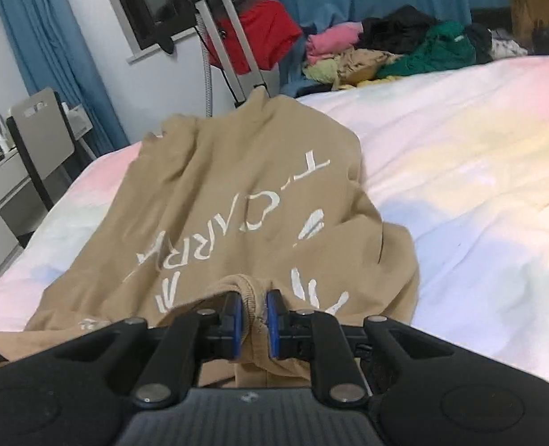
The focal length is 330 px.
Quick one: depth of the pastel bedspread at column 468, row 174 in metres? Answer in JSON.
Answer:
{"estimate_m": 0.28}
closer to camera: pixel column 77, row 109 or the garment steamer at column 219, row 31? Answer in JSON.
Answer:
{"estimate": "garment steamer at column 219, row 31"}
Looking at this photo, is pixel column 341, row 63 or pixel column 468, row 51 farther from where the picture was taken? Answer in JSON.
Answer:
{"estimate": "pixel column 341, row 63"}
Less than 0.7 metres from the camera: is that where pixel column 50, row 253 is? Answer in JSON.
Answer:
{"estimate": true}
